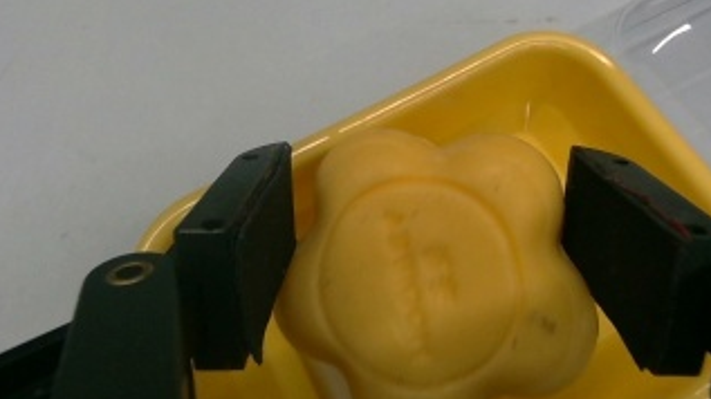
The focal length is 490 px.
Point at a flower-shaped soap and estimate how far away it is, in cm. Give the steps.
Location: (436, 299)
Endpoints: (288, 275), (577, 275)
Span in the image = 577 - 288 = 289 px
Physical span: about 4.8 cm
Depth = focal length * physical span / span in the image = 490 * 4.8 / 289 = 8.1 cm
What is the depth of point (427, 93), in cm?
12.1
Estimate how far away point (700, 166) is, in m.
0.110
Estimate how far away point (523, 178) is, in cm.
8.5
